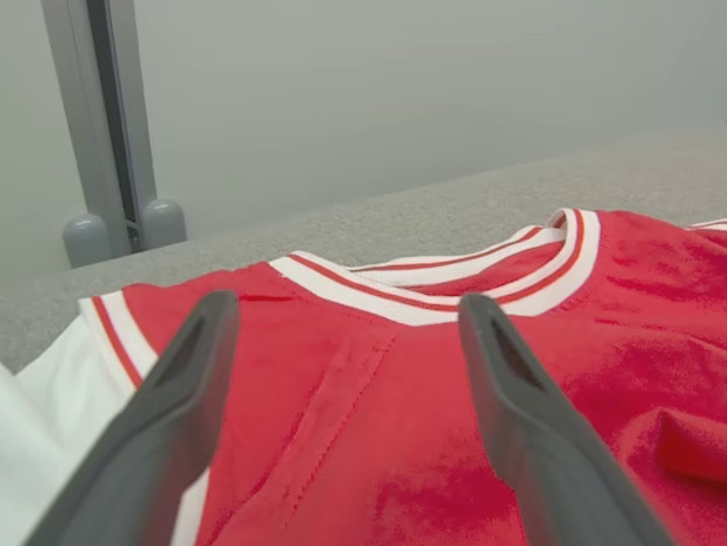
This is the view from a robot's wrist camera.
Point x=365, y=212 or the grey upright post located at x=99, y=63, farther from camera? the grey upright post located at x=99, y=63
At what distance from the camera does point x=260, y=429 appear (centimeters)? around 18.2 centimeters
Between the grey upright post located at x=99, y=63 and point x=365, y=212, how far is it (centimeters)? around 29.9 centimeters
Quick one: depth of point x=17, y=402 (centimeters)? around 17.1 centimeters
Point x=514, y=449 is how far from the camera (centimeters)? around 7.9 centimeters
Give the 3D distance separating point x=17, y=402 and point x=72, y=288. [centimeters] around 10.6 centimeters
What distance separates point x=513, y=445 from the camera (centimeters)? around 7.9 centimeters
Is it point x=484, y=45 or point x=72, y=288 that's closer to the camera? point x=72, y=288
